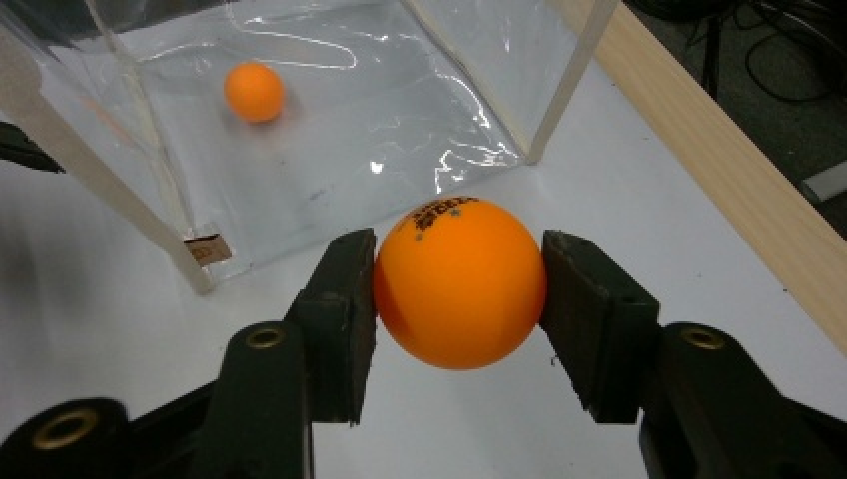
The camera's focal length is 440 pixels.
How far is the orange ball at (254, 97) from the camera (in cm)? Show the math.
Actual size ≈ 4.0 cm
Opposite edges: (254, 62), (254, 122)
Apparent size = 122 − 62 = 60 px
Depth = focal length × actual size / apparent size = 440 × 4.0 / 60 = 29.3 cm
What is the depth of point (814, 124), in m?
1.197
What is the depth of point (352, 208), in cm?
29.6
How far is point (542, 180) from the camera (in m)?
0.317
